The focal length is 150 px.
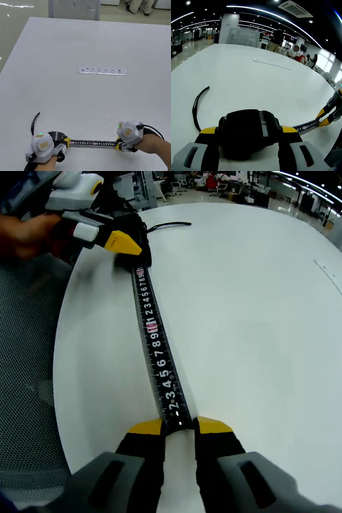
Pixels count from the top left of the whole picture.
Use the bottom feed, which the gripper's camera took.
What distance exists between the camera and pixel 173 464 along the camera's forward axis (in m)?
0.11

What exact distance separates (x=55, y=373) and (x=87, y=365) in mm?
63

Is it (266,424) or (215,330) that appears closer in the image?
(266,424)

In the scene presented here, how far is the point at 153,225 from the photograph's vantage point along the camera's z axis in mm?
305

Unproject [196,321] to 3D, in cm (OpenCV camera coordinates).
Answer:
(2.9, -2.3, 16.6)

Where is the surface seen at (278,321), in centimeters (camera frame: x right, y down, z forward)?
(13.5, -2.8, 15.4)

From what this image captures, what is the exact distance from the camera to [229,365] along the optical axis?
142 mm

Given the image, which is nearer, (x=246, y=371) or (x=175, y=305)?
(x=246, y=371)

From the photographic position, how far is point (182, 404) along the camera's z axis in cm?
11.5

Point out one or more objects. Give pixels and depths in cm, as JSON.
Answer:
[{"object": "blade", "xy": [153, 334], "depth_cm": 15.0}]

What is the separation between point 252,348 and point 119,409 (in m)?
0.15

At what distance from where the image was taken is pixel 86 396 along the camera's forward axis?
14.5 cm

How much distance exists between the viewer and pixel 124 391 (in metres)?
0.14

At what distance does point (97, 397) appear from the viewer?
0.14m

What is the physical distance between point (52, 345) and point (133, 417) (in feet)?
0.60

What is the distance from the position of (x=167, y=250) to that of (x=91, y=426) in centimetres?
29.0

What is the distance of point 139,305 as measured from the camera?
0.566 feet

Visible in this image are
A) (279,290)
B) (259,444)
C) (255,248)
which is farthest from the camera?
(255,248)
